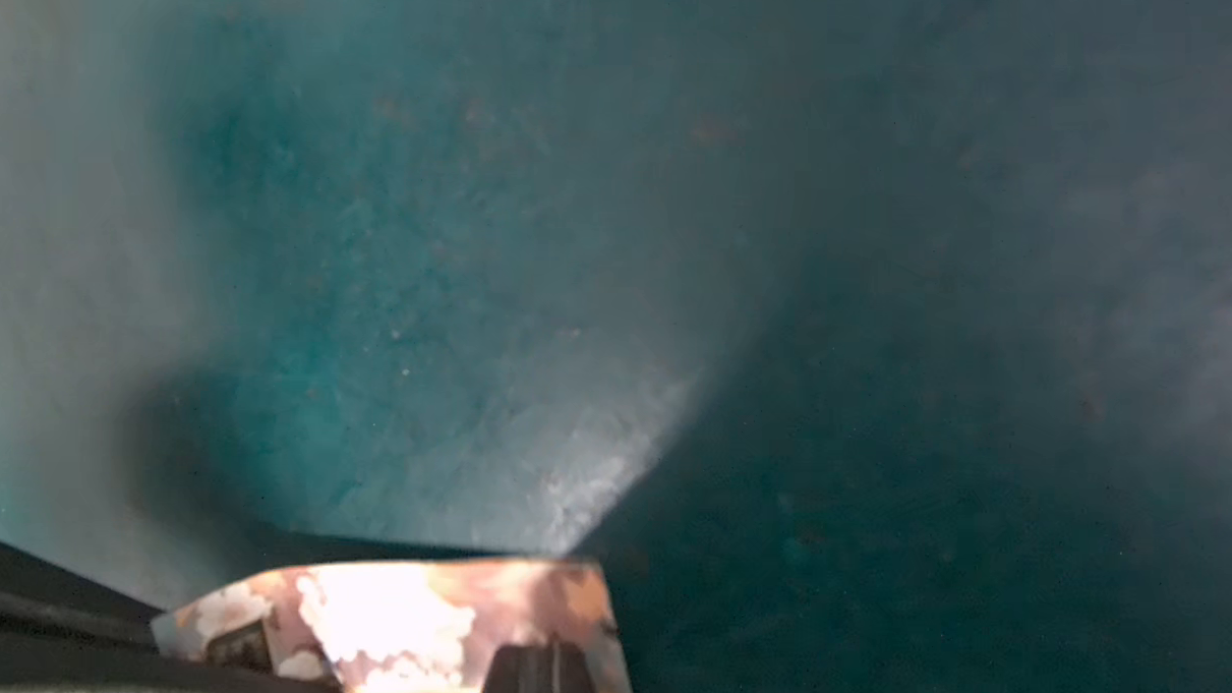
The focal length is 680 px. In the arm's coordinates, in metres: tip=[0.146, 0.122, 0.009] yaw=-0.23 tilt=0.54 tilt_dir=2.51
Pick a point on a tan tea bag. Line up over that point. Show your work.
Tan tea bag: pixel (401, 615)
Going straight down, the gripper lands at: (538, 674)
Offset right in the picture ~ -0.023 m
Offset up in the picture ~ 0.002 m
Picture right, in the arm's axes = (cos(yaw), sin(yaw)) = (cos(-0.23), sin(-0.23)) = (0.974, -0.228)
Picture up, in the arm's axes = (-sin(yaw), cos(yaw)) = (0.228, 0.974)
Move = offset right * picture right + offset up * picture up = -0.023 * (0.974, -0.228) + 0.002 * (0.228, 0.974) = (-0.022, 0.007) m
Goal = tip + move = (0.146, 0.122) + (-0.022, 0.007) = (0.124, 0.129) m
Distance to move = sqrt((-0.022)**2 + 0.007**2) = 0.023 m
Lined up before the move (within 0.02 m)? 0.023 >= 0.02, so no
